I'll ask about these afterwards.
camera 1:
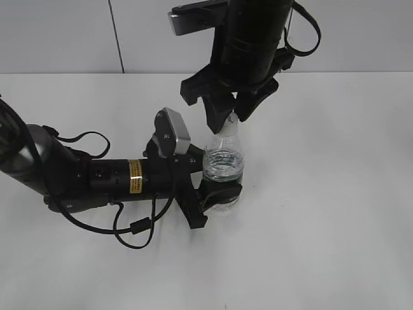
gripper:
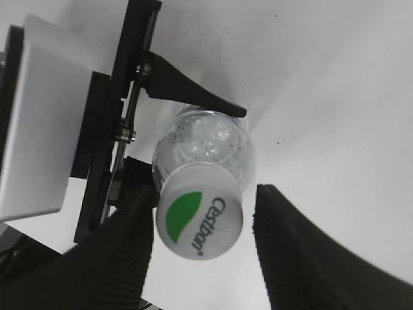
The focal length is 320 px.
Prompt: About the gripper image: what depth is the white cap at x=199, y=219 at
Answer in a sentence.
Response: Looking through the camera, the white cap at x=199, y=219 is about 0.110 metres away.

